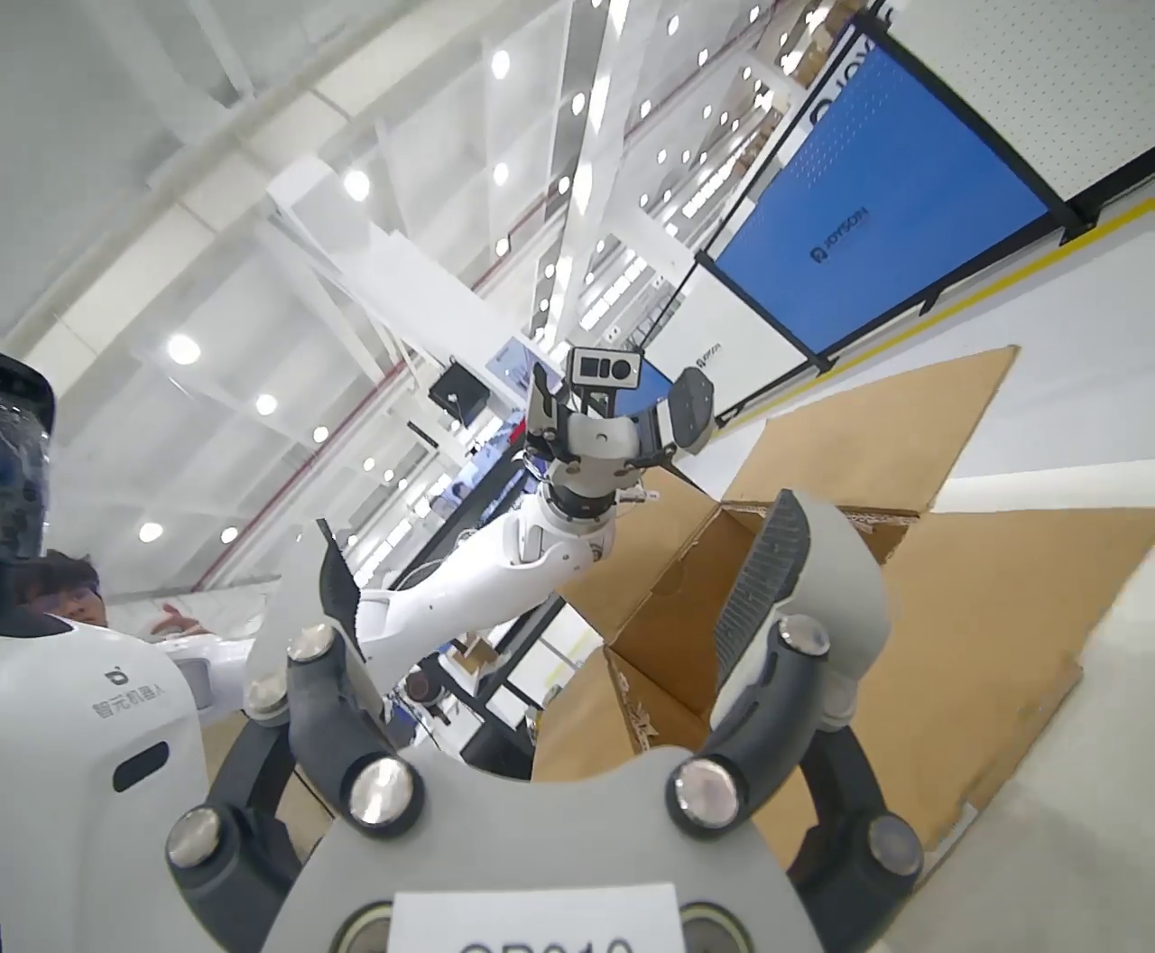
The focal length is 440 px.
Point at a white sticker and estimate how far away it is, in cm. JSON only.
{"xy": [532, 920], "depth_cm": 5.1}
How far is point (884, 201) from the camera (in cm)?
191.3
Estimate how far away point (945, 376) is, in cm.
29.8
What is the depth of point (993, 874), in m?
0.219
